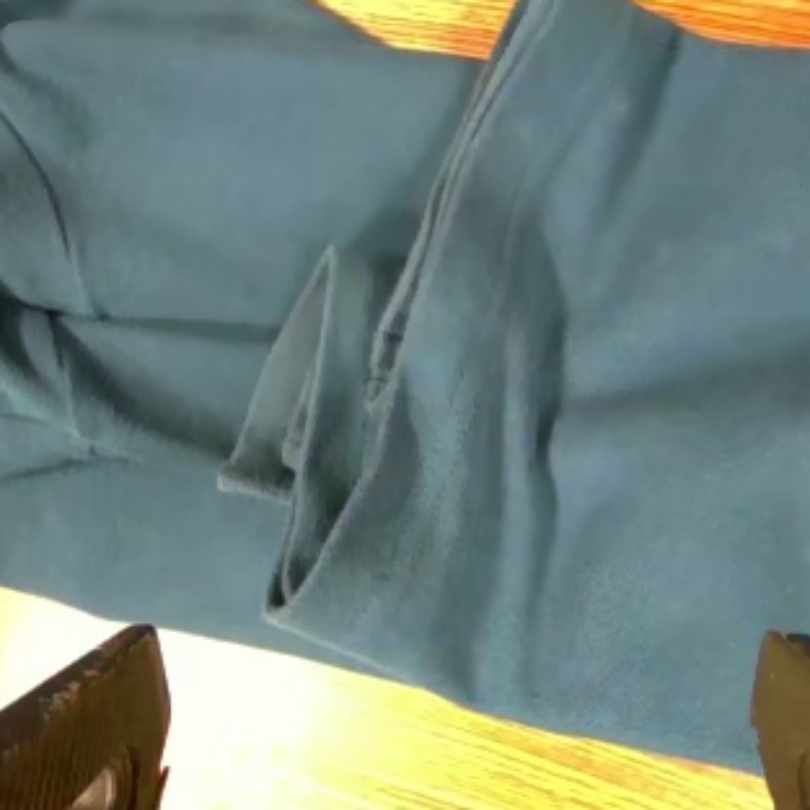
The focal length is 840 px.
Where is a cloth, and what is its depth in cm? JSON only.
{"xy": [746, 366], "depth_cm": 22.4}
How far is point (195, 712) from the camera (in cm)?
28.5
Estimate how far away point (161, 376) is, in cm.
25.5
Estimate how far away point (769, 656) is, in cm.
9.2
